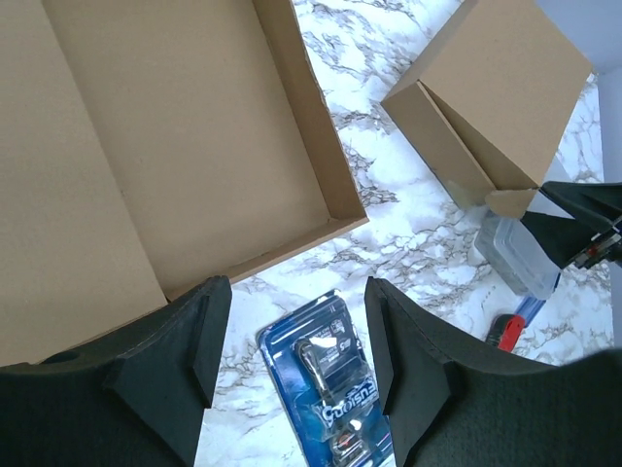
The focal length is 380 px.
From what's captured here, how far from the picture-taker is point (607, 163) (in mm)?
764

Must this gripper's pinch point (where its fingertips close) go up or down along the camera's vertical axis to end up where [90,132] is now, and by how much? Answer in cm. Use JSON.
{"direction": "up", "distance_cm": 8.6}

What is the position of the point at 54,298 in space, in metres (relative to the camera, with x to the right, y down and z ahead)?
(-0.153, 0.035, 0.223)

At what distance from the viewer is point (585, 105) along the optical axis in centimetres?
73.8

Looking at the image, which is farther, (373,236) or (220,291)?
(373,236)

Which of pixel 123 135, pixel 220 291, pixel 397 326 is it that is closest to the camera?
pixel 397 326

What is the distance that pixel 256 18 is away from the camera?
37.3cm

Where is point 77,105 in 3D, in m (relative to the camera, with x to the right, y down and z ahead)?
(-0.150, -0.084, 0.239)

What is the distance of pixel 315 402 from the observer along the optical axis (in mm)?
369

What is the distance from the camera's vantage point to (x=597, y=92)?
77.3cm

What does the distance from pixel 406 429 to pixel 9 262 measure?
23.2 cm

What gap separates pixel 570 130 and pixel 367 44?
0.480 meters

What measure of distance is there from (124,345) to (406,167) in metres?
0.433

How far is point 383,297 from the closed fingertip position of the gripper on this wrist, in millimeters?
41

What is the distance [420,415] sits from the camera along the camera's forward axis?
0.260ft

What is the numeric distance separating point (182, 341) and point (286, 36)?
32.3cm

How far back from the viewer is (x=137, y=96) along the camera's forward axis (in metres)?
0.315

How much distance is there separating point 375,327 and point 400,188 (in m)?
0.354

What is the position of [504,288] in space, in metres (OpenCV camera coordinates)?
(0.279, 0.073, 0.555)

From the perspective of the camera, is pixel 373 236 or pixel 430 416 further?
pixel 373 236

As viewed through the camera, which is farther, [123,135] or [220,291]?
[123,135]

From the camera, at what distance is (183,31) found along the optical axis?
0.338 m

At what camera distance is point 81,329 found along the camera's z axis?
22.9 cm

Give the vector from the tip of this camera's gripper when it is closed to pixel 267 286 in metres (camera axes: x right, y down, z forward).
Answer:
(-0.038, 0.027, 0.214)

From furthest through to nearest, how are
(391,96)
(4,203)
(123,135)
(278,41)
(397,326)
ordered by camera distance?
(391,96) → (278,41) → (123,135) → (4,203) → (397,326)

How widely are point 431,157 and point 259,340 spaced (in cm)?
30.3

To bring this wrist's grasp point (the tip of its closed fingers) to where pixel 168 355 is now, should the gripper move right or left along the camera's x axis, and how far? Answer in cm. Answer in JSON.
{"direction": "left", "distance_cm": 2.7}
